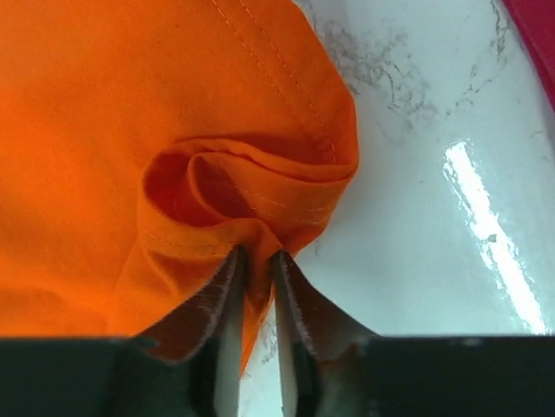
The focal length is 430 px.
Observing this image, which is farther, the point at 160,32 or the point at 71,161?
the point at 71,161

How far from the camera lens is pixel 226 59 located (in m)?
0.130

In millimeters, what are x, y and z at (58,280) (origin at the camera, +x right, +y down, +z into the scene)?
(-91, 30, 174)

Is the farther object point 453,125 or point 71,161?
point 71,161

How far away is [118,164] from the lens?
156 mm

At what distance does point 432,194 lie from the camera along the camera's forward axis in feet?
0.455

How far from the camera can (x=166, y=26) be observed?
129 millimetres

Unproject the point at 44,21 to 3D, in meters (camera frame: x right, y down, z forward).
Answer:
(-0.079, -0.064, 0.140)

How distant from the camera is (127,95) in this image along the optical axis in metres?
0.143

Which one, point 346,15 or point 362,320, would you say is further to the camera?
point 362,320

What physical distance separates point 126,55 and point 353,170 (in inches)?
3.24

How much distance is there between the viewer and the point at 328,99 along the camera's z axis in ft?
0.434

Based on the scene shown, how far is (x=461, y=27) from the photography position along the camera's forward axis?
126mm

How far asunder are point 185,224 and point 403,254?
74 millimetres

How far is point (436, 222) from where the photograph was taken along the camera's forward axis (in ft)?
0.461

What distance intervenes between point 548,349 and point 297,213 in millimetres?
106

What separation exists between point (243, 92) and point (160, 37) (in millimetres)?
31

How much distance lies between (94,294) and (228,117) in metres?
0.094

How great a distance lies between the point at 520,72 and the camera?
0.409 ft

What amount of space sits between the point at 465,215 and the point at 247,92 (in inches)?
3.12

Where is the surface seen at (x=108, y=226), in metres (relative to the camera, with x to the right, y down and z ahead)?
(-0.066, 0.007, 0.165)
